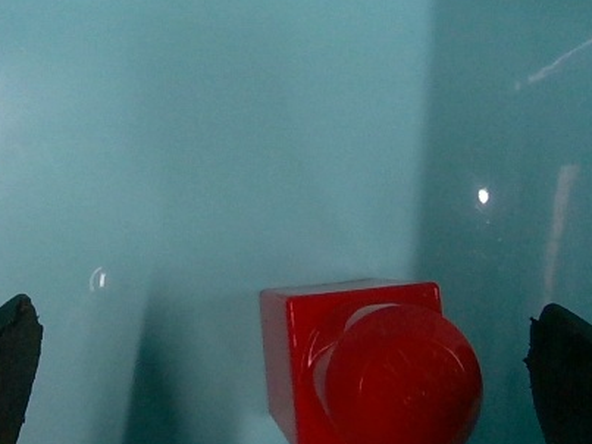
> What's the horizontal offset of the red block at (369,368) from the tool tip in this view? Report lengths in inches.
Around 0.5in right.
